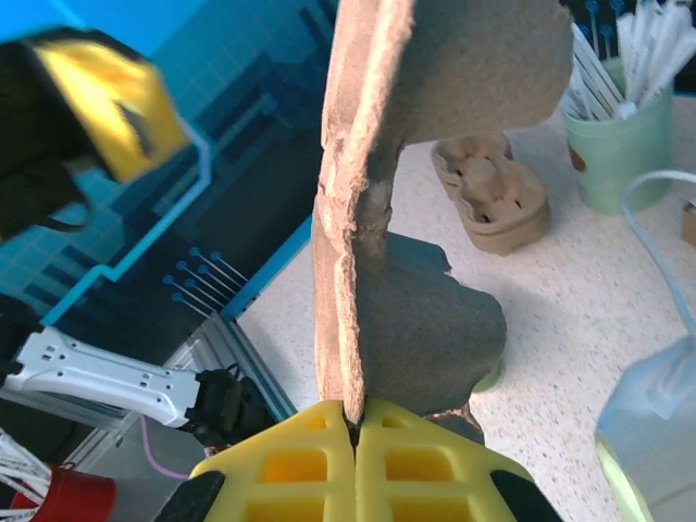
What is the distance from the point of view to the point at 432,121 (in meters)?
0.088

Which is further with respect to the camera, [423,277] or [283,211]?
[283,211]

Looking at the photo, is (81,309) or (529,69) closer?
(529,69)

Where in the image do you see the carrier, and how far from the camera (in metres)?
(435, 65), 0.080 metres

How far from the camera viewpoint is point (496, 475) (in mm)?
61

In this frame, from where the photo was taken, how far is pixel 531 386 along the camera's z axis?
0.485 meters

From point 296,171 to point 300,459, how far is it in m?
0.833

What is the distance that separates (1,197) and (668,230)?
2.029 feet

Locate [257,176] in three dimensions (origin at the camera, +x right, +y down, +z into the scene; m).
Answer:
(-0.179, -0.172, 0.827)

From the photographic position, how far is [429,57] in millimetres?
79

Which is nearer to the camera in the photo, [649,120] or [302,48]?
[649,120]

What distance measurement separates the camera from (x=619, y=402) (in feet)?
0.691

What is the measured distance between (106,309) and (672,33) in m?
0.890

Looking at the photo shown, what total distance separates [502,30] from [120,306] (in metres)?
0.843

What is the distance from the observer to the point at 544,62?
0.089 metres

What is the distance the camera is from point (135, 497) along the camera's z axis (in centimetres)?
70.7

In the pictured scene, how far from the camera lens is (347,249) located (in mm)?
85

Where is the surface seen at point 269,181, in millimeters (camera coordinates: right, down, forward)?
(-160, -167, 845)
